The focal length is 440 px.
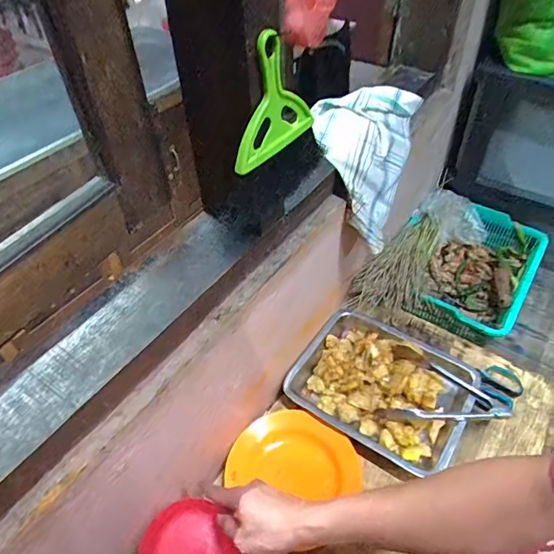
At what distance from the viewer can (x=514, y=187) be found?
1163 millimetres

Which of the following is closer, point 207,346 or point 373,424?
point 207,346

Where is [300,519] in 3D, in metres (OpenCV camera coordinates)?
(0.025, 0.261, 0.469)

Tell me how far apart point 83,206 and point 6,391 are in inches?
8.75

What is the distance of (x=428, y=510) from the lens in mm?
426

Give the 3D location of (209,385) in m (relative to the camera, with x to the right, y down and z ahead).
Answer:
(-0.089, 0.143, 0.576)

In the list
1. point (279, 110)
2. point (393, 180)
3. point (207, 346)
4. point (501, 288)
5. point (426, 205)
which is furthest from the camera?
point (426, 205)

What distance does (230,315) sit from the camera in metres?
0.536

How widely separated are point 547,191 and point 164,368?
3.674 feet

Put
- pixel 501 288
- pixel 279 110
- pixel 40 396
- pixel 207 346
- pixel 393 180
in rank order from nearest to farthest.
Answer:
pixel 40 396
pixel 279 110
pixel 207 346
pixel 393 180
pixel 501 288

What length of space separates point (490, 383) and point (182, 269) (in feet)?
2.073

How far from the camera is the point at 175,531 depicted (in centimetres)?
56.0

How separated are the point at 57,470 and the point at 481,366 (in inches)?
29.87

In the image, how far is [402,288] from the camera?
94.7 cm

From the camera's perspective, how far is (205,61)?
1.524 feet

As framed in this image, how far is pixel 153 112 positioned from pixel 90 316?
266 millimetres

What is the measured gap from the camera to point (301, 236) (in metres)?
0.657

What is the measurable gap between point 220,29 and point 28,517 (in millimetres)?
486

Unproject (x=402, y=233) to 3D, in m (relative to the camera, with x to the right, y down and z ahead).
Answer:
(0.307, -0.107, 1.069)

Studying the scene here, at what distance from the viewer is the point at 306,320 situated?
2.967 ft

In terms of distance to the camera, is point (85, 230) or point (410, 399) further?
point (410, 399)

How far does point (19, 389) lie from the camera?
1.408ft
